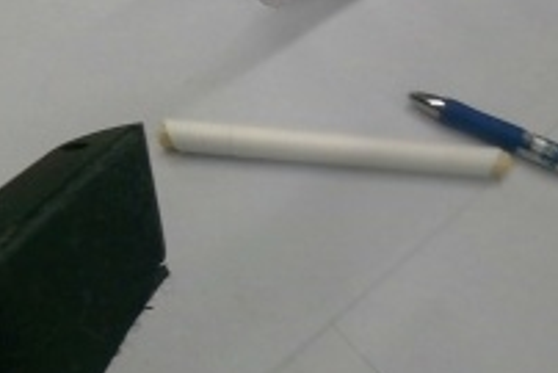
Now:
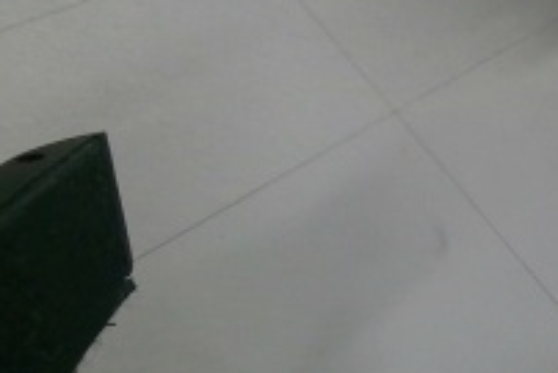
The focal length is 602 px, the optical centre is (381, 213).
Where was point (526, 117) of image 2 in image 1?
out of view
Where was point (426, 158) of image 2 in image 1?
out of view
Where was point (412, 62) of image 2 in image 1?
out of view
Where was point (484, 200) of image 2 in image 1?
out of view
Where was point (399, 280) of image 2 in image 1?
out of view
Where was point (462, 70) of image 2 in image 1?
out of view
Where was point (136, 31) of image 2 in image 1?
out of view
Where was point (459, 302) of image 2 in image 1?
out of view
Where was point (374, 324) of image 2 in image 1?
out of view
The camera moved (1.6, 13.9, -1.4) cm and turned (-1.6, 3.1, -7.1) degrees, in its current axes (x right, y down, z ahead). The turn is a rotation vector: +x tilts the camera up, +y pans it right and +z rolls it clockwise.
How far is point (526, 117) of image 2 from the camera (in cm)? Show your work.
In image 1: out of view, so can't triangulate
Depth by eye: about 23.4 cm
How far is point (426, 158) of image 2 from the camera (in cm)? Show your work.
In image 1: out of view, so can't triangulate
Depth by eye: about 21.4 cm
